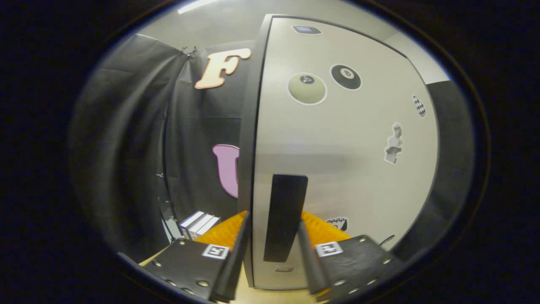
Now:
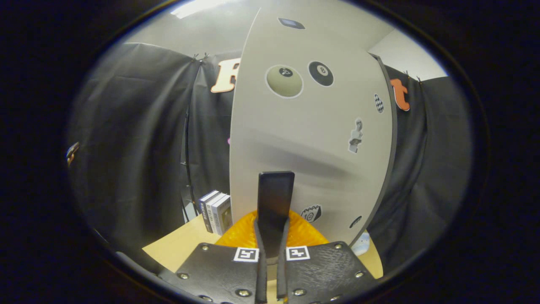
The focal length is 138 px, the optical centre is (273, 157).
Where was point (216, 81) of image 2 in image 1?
[202, 75]
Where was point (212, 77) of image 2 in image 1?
[198, 71]
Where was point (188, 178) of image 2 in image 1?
[167, 194]
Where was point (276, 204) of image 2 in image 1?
moved
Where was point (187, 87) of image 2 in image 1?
[168, 82]
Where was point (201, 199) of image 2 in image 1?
[183, 224]
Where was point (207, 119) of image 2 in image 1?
[189, 121]
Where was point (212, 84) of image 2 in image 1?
[198, 79]
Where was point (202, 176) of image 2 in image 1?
[183, 192]
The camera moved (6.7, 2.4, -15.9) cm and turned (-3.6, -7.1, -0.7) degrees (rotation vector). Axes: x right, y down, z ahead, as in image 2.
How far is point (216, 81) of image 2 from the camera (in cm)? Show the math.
Same point in image 1: (202, 75)
Lens distortion: too large to triangulate
Depth by eye: about 72.0 cm
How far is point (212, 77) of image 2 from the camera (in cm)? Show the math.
Same point in image 1: (198, 71)
Lens distortion: too large to triangulate
Depth by eye: about 71.9 cm
